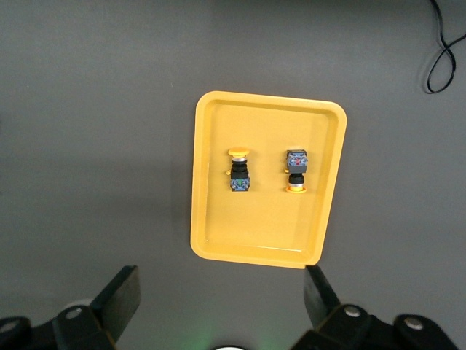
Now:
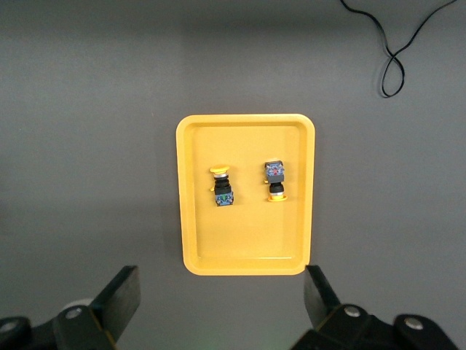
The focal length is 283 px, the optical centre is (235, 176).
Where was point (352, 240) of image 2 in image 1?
[366, 240]
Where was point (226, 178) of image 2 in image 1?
[245, 163]
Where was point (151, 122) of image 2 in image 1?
[170, 94]
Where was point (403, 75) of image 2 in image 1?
[454, 70]
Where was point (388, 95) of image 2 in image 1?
[432, 91]
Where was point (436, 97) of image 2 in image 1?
out of view
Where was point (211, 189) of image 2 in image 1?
[227, 172]
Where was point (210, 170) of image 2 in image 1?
[228, 152]
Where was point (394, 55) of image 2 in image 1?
[448, 46]
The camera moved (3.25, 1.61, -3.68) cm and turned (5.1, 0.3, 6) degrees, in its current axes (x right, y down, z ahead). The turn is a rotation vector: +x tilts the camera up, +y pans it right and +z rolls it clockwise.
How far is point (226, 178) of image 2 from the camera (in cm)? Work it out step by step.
Match in image 1: (245, 163)
Lens distortion: small
With the camera's turn undone = (245, 163) rotated by (-5.1, -0.3, -6) degrees = (243, 187)
Shift in x = 243 − 226 = 17 px
Pixels from centre = 243 − 235 = 8 px
Depth = (focal length × move right − pixels from centre × move ahead) / shift = (283 × 3.25 − 8 × (-3.68)) / 17 = (919.75 − (-29.44)) / 17 = 949.19 / 17 = 55.8 cm
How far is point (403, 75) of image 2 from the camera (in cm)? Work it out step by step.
Match in image 1: (454, 70)
Lens distortion: small
With the camera's turn undone = (454, 70) rotated by (-5.1, -0.3, -6) degrees = (434, 77)
Shift in x = 434 − 403 = 31 px
Pixels from centre = 434 − 235 = 199 px
Depth = (focal length × move right − pixels from centre × move ahead) / shift = (283 × 3.25 − 199 × (-3.68)) / 31 = (919.75 − (-732.32)) / 31 = 1652.07 / 31 = 53.3 cm
